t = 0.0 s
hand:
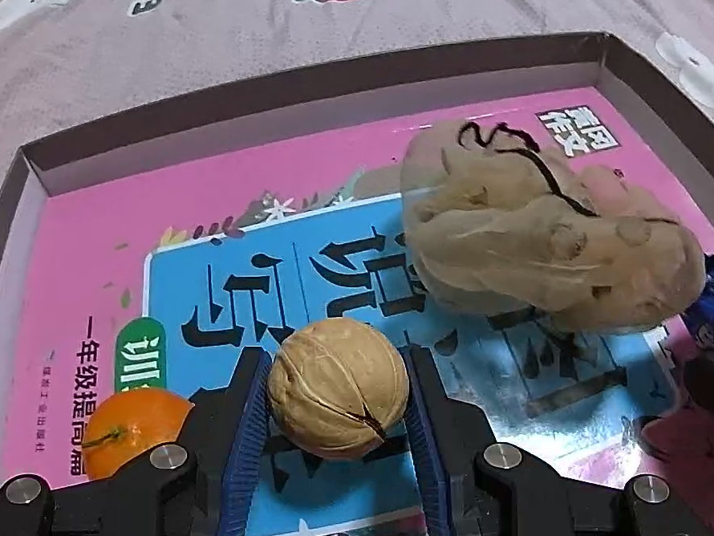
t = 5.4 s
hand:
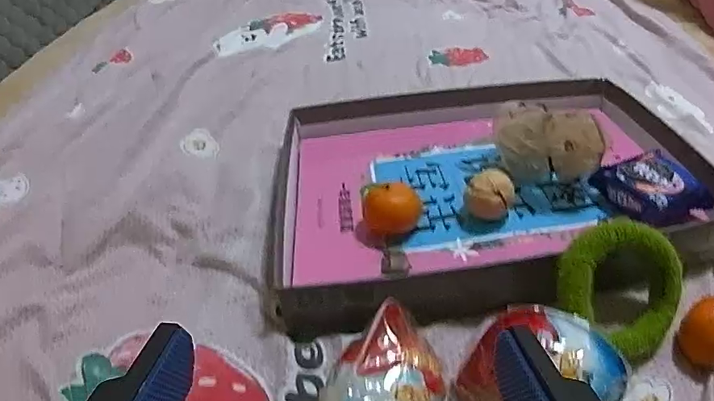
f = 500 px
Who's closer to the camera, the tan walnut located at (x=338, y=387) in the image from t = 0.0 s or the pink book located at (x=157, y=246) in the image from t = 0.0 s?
The tan walnut
